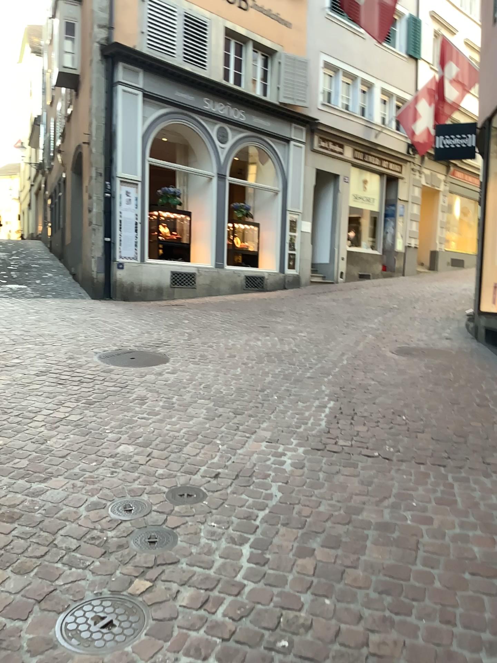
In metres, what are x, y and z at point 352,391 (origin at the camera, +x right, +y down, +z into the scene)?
(0.87, 0.56, 4.59)

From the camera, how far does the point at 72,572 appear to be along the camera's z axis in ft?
6.83

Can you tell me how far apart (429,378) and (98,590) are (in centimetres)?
371

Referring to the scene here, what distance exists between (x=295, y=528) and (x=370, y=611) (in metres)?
0.58

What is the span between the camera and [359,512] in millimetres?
2547

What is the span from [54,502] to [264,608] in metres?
1.17

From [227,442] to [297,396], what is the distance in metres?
1.18

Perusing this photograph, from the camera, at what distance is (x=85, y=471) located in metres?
2.89

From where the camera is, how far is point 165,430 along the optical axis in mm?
3564

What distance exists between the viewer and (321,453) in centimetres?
327

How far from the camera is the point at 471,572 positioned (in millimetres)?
2098

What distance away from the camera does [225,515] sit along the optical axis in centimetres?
253

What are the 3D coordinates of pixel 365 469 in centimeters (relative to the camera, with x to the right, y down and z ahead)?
(65, 80, 303)

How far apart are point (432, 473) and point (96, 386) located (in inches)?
103

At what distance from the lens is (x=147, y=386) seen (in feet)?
14.7

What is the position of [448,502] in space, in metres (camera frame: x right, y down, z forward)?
(0.96, 0.85, 2.63)

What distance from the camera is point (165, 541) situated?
90.8 inches
